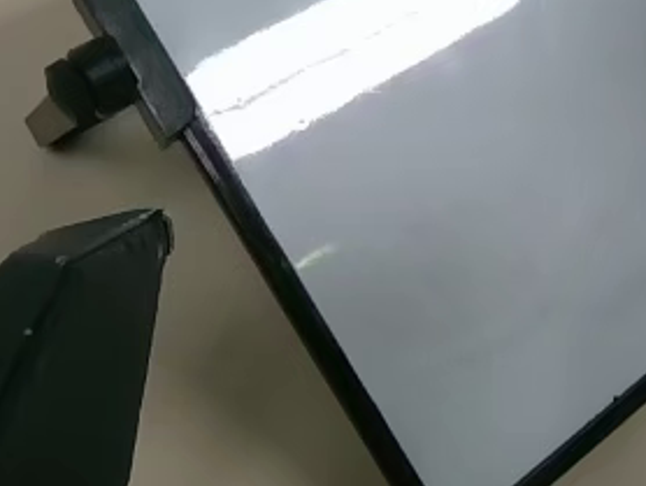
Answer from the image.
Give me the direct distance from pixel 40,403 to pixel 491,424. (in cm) 12.6 centimetres
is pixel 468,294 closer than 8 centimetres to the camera nope
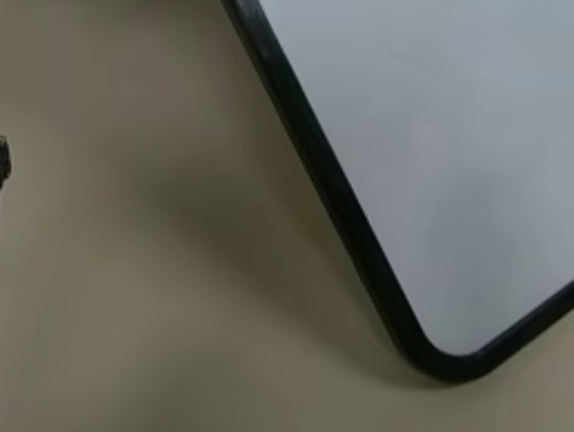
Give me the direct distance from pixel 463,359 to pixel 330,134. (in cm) 4.9 centimetres
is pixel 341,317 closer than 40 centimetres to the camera yep
